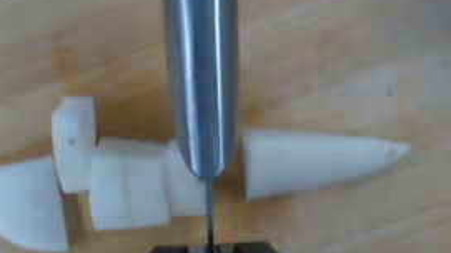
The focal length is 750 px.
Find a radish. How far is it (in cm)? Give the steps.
Location: (298, 160)
Endpoints: (245, 164), (390, 164)
Apparent span = 390 - 245 = 145 px
Real span ≈ 6.0 cm
Distance = focal length * real span / apparent span = 750 * 6.0 / 145 = 31.0 cm
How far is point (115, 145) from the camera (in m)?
0.285
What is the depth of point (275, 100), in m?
0.298
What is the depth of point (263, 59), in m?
0.296
